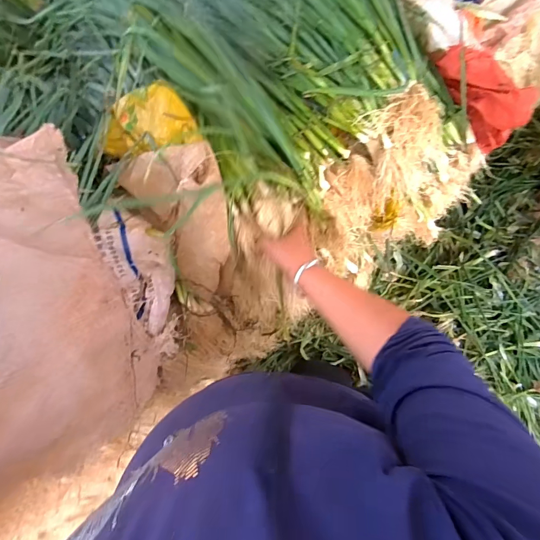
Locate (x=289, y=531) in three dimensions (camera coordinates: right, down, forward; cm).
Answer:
(1.1, 13.5, 19.3)

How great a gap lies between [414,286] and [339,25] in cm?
95.3

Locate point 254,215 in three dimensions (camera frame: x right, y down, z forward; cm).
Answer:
(-2.4, -8.7, 58.4)

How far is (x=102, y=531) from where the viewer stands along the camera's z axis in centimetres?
25.0

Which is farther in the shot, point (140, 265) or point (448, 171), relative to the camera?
point (448, 171)

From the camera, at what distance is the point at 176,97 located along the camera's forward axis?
2.022ft

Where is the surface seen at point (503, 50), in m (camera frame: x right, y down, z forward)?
(0.654, -0.615, 0.981)

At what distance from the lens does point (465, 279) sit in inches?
54.43

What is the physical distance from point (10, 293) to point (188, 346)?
0.266 metres

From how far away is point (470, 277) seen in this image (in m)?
1.410

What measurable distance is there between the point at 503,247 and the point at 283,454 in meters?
1.611

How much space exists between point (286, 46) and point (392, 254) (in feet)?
3.090

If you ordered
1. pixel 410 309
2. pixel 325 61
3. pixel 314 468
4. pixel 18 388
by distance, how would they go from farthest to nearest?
pixel 410 309
pixel 325 61
pixel 18 388
pixel 314 468

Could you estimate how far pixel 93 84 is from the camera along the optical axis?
2.538 feet

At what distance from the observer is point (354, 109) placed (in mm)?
687

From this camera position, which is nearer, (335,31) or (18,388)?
(18,388)

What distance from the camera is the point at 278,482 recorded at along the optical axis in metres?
0.214

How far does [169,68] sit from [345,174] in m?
0.361

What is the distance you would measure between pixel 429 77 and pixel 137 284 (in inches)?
28.26

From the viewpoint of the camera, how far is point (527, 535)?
0.555ft

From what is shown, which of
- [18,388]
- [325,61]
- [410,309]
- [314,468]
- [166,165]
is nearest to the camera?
[314,468]

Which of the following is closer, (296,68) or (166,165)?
(166,165)

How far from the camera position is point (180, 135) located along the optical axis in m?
0.612
